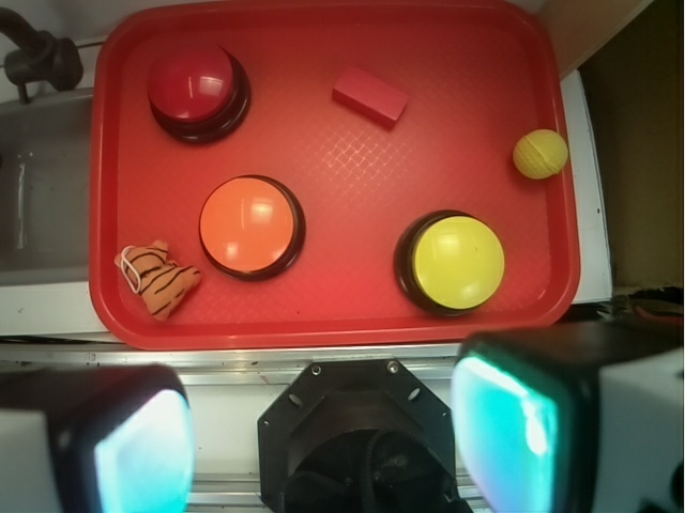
Question: Can you see the block?
Answer: yes

Question: From where this photo was taken, how far away is point column 258, row 285?
Answer: I'd estimate 296 mm.

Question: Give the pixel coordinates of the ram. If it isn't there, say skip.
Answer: skip

Question: Check whether the distance from the camera to point column 64, row 121 is below 100 mm.
Answer: no

